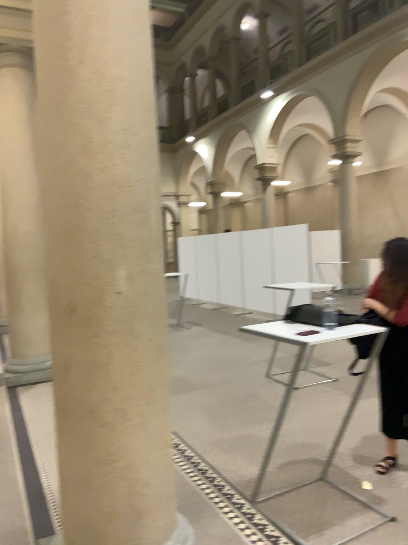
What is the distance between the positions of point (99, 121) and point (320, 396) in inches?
147

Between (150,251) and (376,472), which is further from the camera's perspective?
(376,472)

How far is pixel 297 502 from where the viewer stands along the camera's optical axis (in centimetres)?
273

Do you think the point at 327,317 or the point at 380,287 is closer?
the point at 327,317

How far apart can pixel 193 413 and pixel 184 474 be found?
1238 millimetres

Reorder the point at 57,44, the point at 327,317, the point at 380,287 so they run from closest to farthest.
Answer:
the point at 57,44 < the point at 327,317 < the point at 380,287

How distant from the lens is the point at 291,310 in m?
2.91

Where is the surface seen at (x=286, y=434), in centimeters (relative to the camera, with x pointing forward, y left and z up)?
(372, -69, -137)

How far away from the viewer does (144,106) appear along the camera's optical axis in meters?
1.85

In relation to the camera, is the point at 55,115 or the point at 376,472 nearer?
the point at 55,115

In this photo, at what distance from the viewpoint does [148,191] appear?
1854 millimetres

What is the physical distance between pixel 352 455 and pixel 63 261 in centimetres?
259

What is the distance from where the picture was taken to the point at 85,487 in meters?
1.92

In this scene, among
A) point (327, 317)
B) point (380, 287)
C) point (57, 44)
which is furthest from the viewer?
point (380, 287)

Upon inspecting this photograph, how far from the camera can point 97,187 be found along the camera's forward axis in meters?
1.86

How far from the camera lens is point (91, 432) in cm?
190

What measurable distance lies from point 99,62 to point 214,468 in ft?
8.78

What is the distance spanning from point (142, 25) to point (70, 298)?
45.2 inches

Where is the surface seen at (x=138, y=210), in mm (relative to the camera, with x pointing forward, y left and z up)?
(1858, 266, 228)

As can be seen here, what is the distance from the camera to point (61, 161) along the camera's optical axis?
6.11 ft

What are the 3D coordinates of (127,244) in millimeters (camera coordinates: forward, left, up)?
(1869, 311, 89)

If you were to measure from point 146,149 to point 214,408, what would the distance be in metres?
3.16

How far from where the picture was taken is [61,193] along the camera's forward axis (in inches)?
73.5
